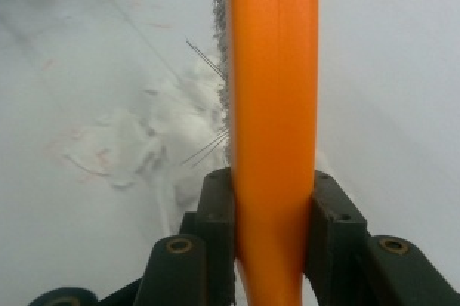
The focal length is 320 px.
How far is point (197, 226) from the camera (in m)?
0.077
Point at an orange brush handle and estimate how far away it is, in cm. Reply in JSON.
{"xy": [271, 25], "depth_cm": 7.9}
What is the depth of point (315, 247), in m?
0.085
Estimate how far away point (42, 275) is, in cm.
20.4
